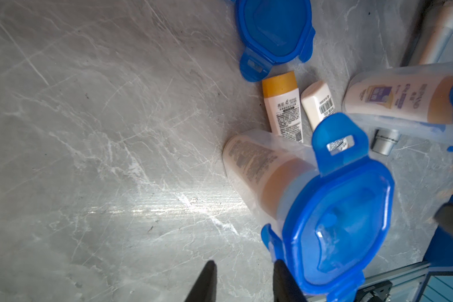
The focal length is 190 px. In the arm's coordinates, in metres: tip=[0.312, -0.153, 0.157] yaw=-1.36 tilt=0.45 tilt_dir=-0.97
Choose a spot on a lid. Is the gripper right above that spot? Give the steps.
Lid: pixel (276, 30)
Going straight down, the gripper lands at: (194, 172)
Gap right in the picture ~ 0.093 m
Gap up in the picture ~ 0.140 m
Picture right, in the arm's axes = (cos(yaw), sin(yaw)) = (cos(-1.36), sin(-1.36)) = (0.209, -0.978)
Picture up, in the arm's axes = (-sin(yaw), cos(yaw)) = (0.978, 0.209)
Move = gap right * picture right + gap up * picture up = 0.093 * (0.209, -0.978) + 0.140 * (0.978, 0.209) = (0.156, -0.062) m
Goal = tip + move = (0.312, -0.153) + (0.156, -0.062) = (0.468, -0.215) m
Distance to move = sqrt(0.156**2 + (-0.062)**2) = 0.168 m
Lined up (within 0.02 m)? 0.168 >= 0.02, so no
